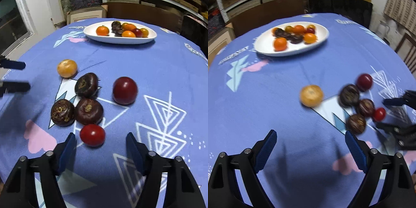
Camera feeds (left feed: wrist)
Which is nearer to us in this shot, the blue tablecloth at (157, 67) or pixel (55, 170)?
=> Pixel (55, 170).
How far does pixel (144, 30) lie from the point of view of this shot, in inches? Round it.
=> 9 in.
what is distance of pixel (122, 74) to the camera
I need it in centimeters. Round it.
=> 18 cm.
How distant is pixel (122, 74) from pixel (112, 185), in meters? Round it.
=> 0.18 m.
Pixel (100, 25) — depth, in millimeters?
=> 321 mm.
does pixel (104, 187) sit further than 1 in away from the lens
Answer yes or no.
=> Yes.
